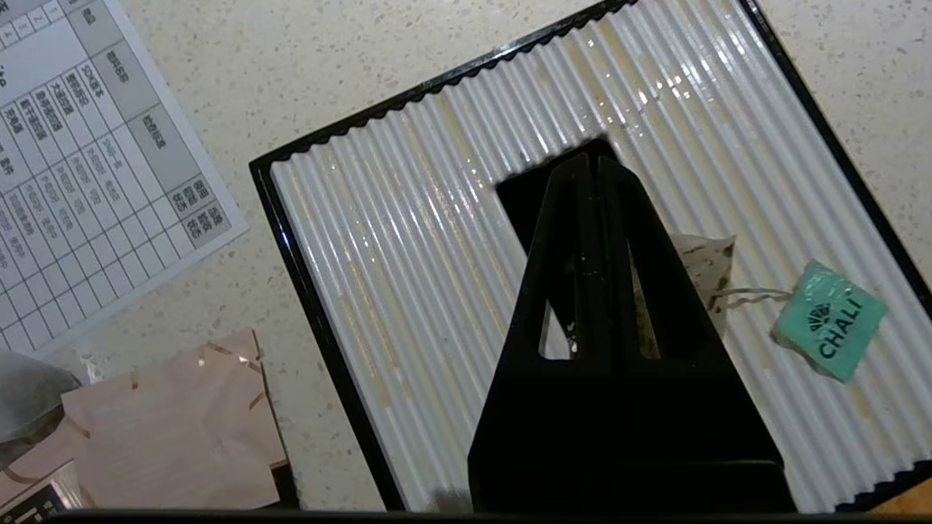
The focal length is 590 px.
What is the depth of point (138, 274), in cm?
28.8
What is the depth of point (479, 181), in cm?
14.3
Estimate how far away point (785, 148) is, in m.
0.14
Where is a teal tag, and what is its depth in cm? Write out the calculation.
Position in the image: (830, 320)
Edges: (788, 300), (868, 344)
Size in the image = √((868 - 788)² + (344 - 300)²) = 91 px
True size ≈ 2.0 cm
Depth = focal length · true size / size in the image = 590 · 2.0 / 91 = 13.0 cm
